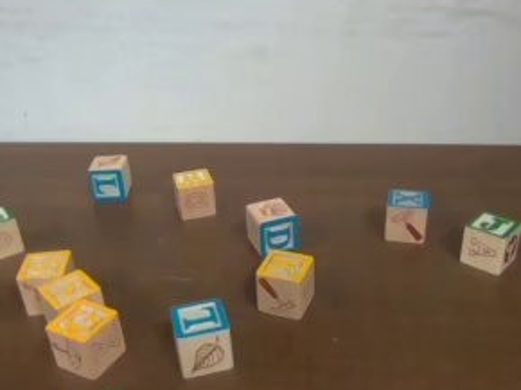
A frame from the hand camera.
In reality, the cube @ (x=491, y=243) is 39 mm wide.
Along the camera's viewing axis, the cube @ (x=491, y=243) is 413 mm out.
